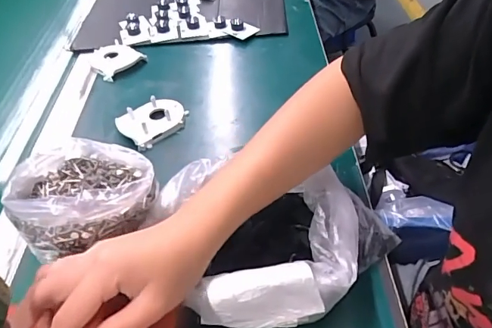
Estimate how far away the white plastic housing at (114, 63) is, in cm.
66.4
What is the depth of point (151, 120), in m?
0.544
